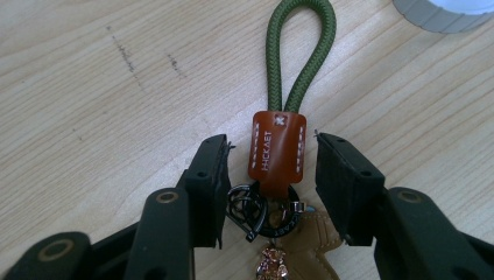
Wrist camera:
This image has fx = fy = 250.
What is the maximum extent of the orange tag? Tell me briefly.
close to 0.039 m

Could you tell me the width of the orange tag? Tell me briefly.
Looks like 0.025 m.

